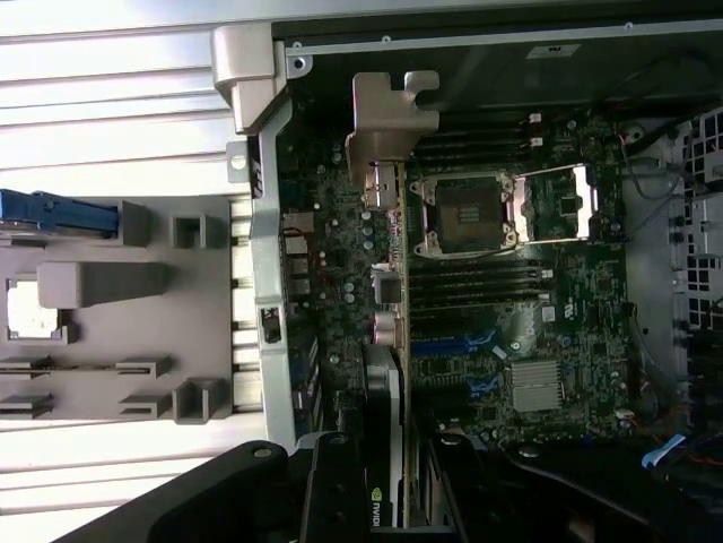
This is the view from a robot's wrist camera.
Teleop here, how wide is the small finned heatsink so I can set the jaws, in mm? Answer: 42 millimeters
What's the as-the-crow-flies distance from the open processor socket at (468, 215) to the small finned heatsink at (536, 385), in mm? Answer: Approximately 165 millimeters.
